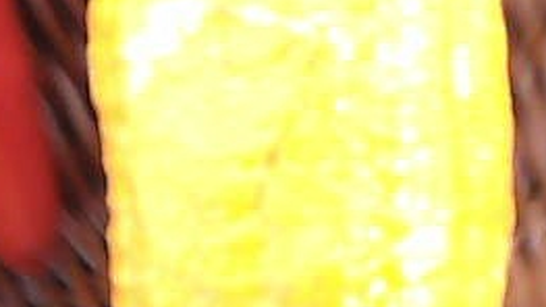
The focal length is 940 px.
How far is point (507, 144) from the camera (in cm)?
9.7
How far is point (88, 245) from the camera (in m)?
0.156
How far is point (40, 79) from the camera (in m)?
0.150
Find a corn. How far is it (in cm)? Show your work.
Location: (299, 247)
Endpoints: (106, 229), (513, 220)
Size in the image = √((513 − 106)² + (229 − 220)²) = 407 px
Physical size ≈ 4.2 cm
Depth = focal length × physical size ÷ size in the image = 940 × 4.2 ÷ 407 = 9.7 cm
